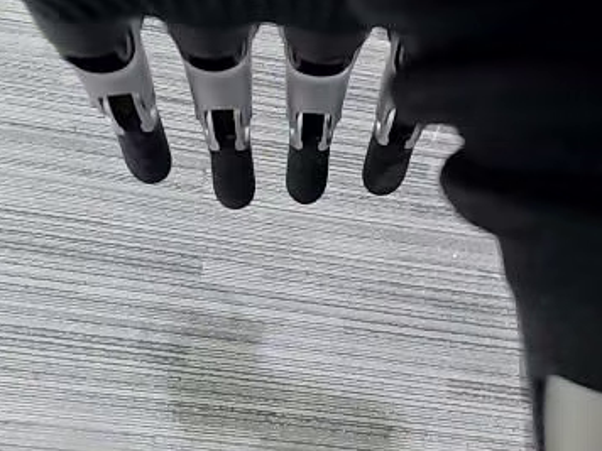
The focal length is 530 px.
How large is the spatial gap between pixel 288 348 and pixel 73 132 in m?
0.362

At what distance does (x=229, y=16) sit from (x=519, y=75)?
45mm

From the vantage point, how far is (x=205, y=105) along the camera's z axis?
0.532ft

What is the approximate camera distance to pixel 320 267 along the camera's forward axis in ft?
1.979

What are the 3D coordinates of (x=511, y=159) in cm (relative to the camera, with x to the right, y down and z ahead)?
(2.4, -0.7, 6.4)

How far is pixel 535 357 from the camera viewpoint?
0.236 ft

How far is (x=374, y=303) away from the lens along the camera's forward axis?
23.33 inches

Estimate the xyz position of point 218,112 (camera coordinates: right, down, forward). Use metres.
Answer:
(-0.025, -0.033, 0.164)

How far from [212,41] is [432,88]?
73 mm

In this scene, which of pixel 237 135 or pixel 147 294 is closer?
pixel 237 135

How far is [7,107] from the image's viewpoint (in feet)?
2.118

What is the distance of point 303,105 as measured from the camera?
0.155 metres

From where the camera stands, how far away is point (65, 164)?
0.621 meters

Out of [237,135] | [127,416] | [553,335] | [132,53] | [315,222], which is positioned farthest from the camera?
[315,222]

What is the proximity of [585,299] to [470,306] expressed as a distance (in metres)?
0.574

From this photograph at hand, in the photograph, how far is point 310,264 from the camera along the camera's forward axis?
603 millimetres

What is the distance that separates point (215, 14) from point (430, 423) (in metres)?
0.537

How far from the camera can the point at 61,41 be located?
0.098 m

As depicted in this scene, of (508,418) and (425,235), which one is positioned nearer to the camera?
(508,418)

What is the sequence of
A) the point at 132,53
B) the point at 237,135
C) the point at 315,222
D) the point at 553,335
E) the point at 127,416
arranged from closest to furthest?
the point at 553,335 → the point at 132,53 → the point at 237,135 → the point at 127,416 → the point at 315,222

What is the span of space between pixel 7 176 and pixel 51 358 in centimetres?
22.2

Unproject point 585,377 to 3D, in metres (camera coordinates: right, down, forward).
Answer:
(0.036, 0.019, 0.066)

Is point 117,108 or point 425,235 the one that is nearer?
point 117,108
